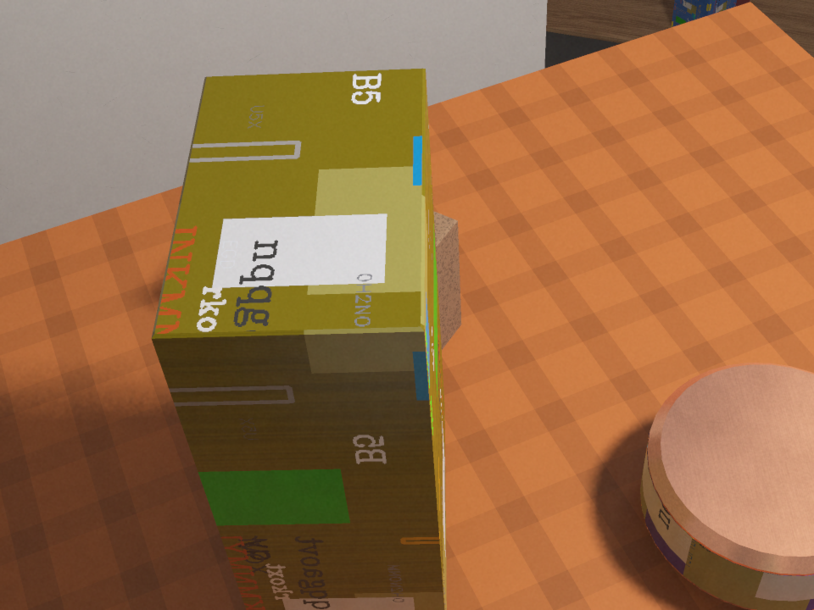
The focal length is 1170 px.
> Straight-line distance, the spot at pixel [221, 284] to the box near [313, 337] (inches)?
1.1 inches
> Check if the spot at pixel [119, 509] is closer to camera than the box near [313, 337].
no
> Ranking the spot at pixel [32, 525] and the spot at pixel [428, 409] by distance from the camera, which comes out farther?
the spot at pixel [32, 525]
